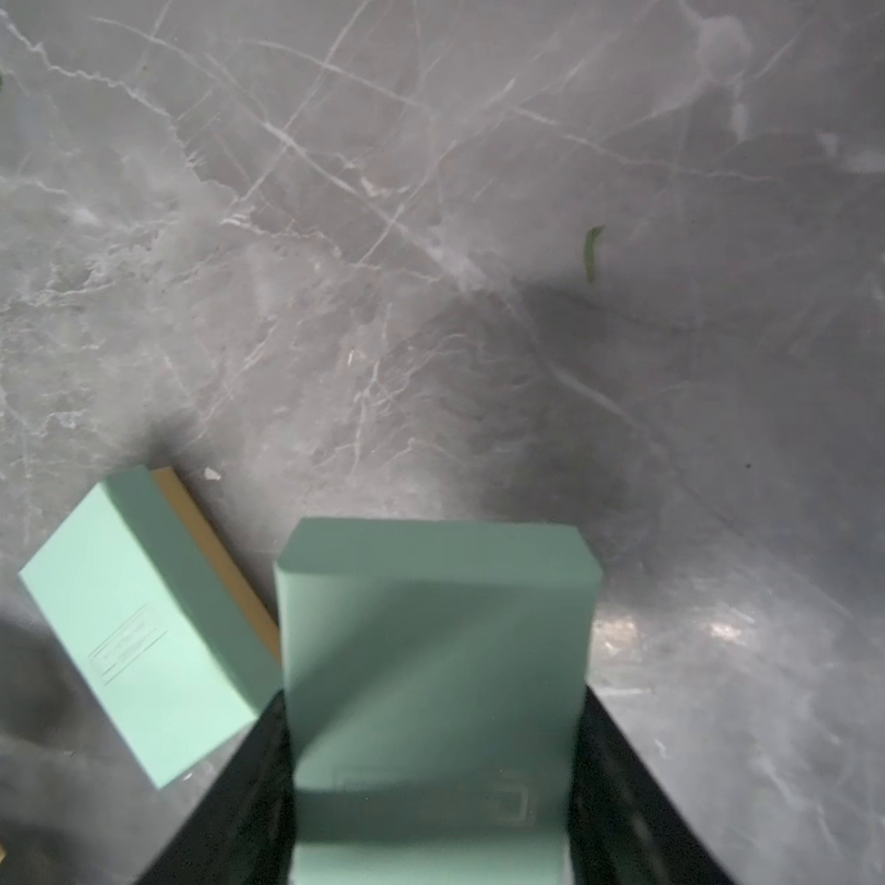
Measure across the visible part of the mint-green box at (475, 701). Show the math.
Actual size: about 4.9 cm
Opposite edges: (285, 701), (582, 701)
Size in the image = 582 - 285 = 297 px
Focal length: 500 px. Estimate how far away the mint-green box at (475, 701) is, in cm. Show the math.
Distance from the camera = focal length * actual size / size in the image = 500 * 4.9 / 297 = 8.2 cm
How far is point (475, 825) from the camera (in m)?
0.09
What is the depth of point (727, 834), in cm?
13.6
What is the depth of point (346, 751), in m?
0.08
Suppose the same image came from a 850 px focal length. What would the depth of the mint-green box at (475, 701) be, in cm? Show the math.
Distance from the camera = focal length * actual size / size in the image = 850 * 4.9 / 297 = 14.0 cm
